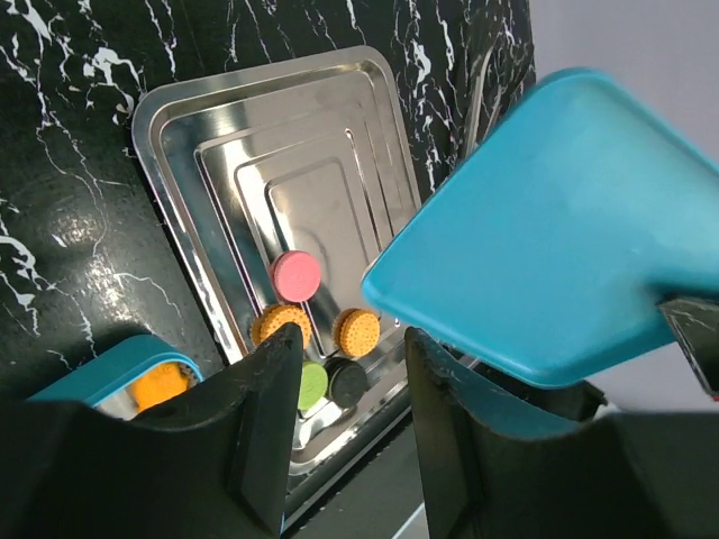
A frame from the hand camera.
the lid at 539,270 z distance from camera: 23.1 centimetres
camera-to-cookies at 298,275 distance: 38.3 centimetres
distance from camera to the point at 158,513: 4.6 centimetres
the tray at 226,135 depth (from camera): 33.3 centimetres
